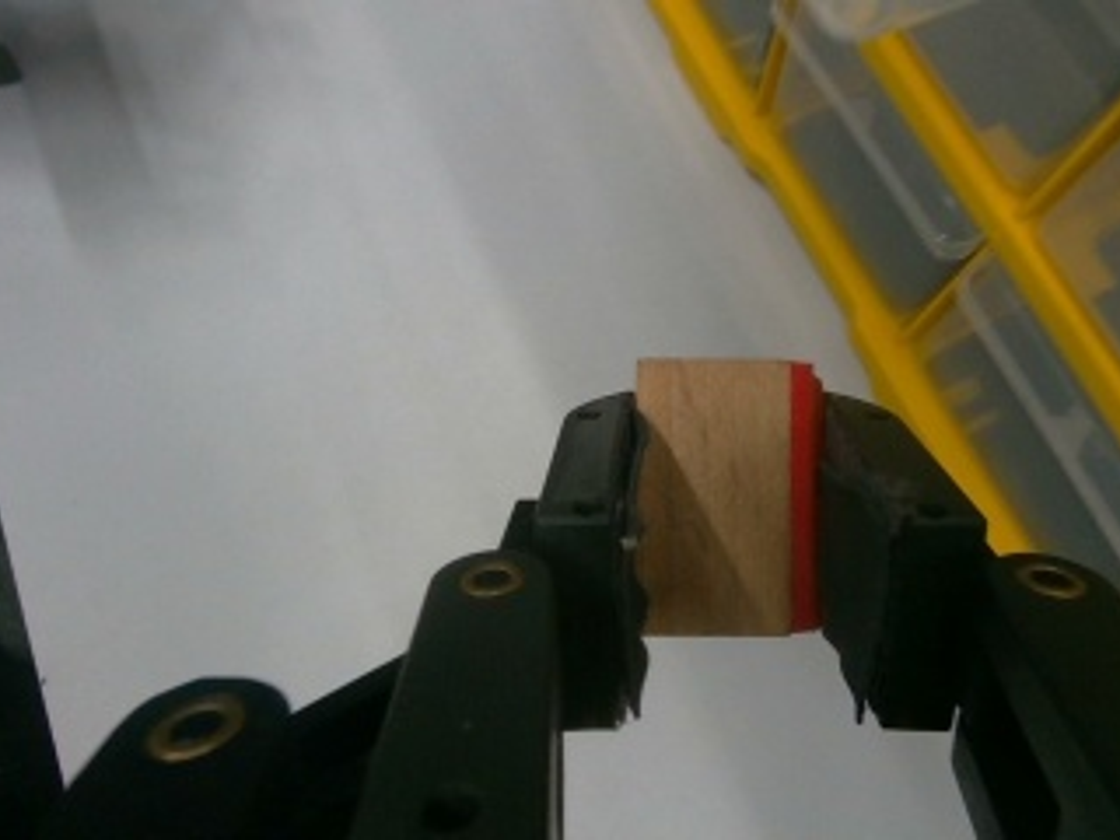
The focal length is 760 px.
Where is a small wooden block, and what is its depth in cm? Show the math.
Location: (715, 404)
Edge pixels: (715, 362), (715, 635)
Size in the image = 635 - 362 = 273 px
Physical size ≈ 3.4 cm
Distance = focal length · physical size / size in the image = 760 · 3.4 / 273 = 9.5 cm
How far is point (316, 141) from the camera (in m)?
0.351
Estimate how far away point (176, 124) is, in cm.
35.0
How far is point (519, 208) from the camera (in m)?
0.346
